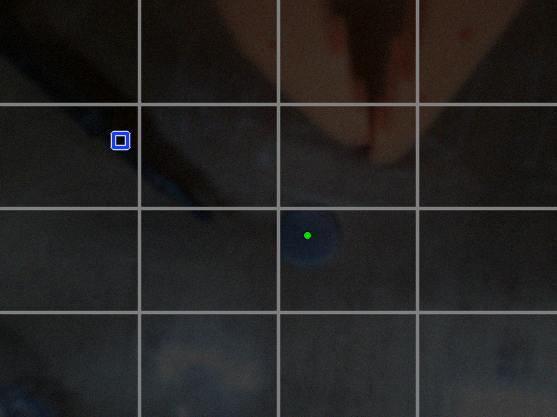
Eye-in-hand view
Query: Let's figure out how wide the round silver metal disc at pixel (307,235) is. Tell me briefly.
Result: Probably around 0.5 inches.
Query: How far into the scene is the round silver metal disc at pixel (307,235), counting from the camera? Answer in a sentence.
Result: That's 6.2 inches.
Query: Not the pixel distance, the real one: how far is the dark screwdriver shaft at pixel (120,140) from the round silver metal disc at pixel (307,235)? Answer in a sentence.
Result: It's about 1.5 inches.
